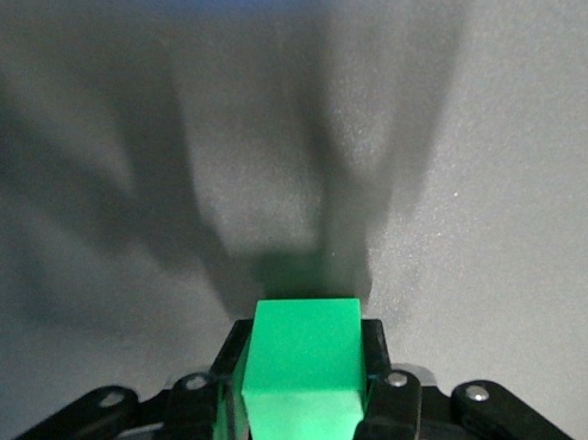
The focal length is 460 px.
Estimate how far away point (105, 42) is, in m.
0.11
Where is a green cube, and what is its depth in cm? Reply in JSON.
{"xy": [304, 388], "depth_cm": 12.7}
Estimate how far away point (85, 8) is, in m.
0.10
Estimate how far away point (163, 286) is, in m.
0.15
